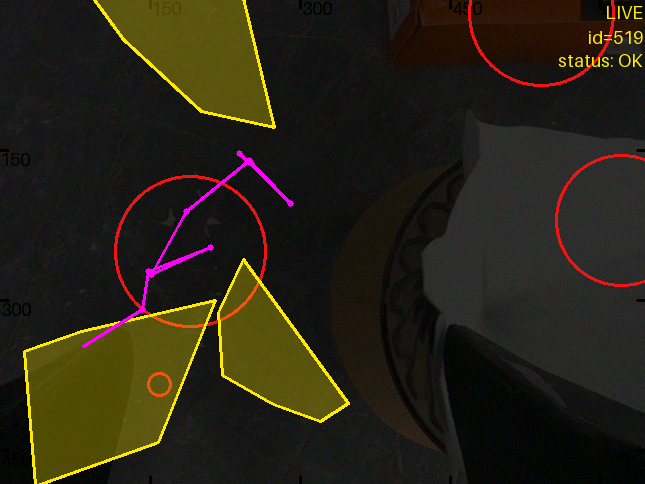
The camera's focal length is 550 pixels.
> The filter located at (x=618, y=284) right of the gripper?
Yes
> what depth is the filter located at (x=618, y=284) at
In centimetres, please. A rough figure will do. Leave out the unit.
14
